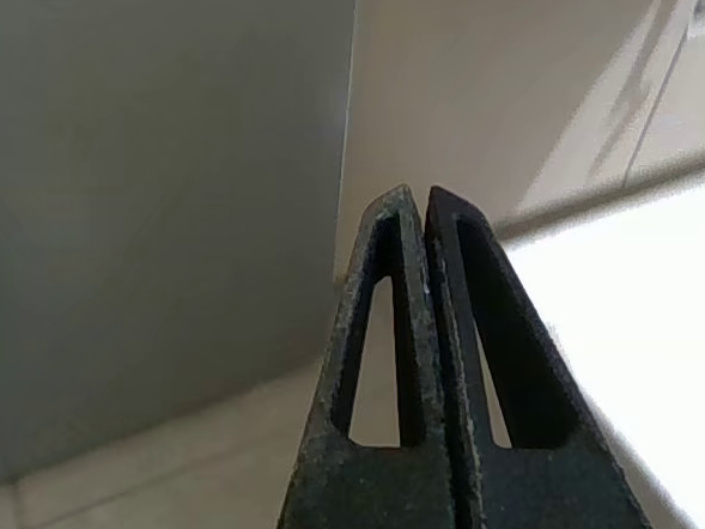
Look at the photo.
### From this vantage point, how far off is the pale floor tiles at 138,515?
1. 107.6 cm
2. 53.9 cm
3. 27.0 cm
1

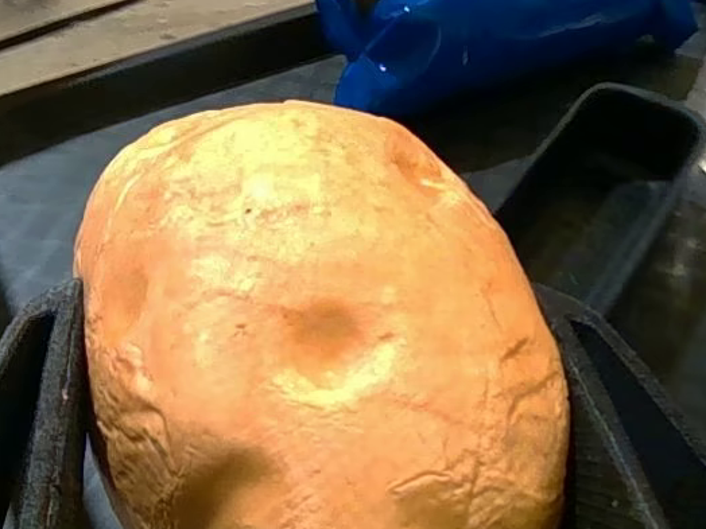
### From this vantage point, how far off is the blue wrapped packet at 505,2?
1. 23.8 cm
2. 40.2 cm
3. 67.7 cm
1

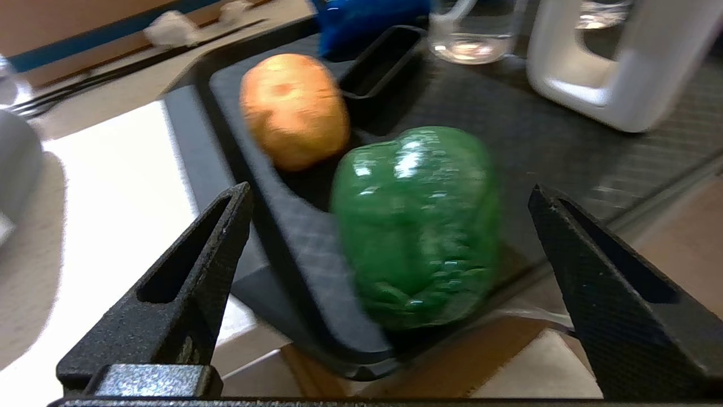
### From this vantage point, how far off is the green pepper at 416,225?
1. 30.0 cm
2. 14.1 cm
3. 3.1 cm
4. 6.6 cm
2

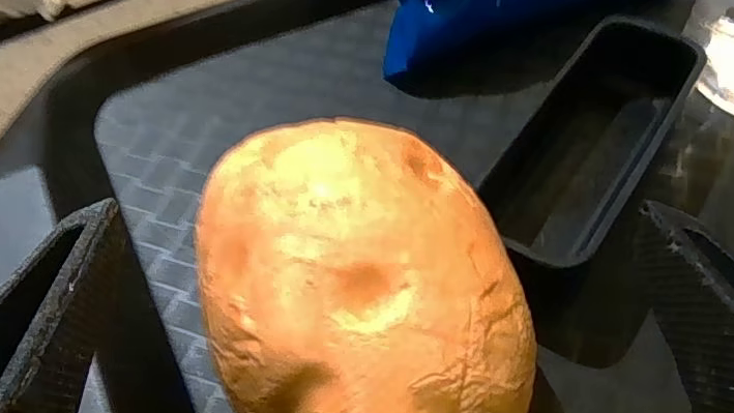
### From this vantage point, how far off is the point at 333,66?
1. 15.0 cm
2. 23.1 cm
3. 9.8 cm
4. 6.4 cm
2

